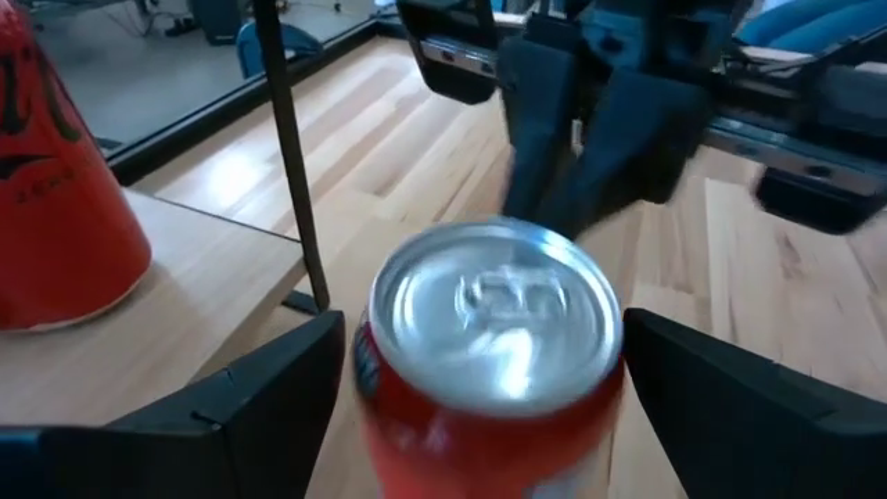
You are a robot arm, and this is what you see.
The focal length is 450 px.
### how far left right up down to get on the red can @ (75, 250)
Report lengths in centimeters.
Left by 14.7 cm, up by 0.0 cm

### how far in front of the tool tip is the red can @ (75, 250), along the approach
Report lengths in centimeters.
5.8 cm

